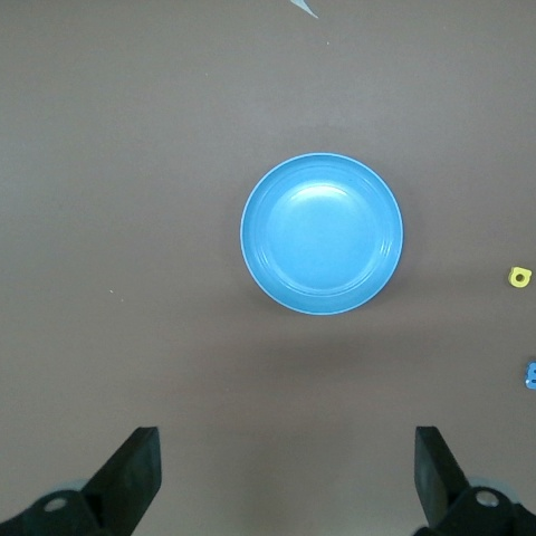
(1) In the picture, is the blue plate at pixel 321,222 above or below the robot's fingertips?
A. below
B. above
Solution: B.
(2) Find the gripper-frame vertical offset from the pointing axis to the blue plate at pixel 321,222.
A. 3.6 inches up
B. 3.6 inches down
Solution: A.
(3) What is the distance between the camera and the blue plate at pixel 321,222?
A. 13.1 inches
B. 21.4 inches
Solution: B.
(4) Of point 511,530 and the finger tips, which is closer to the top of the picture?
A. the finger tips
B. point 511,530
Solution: A.
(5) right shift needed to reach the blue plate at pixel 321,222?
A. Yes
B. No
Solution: A.
